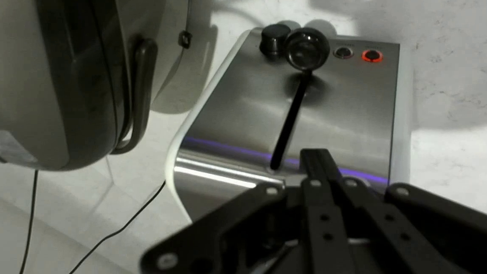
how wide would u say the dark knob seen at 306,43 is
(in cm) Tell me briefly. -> Just about 3.0 centimetres.
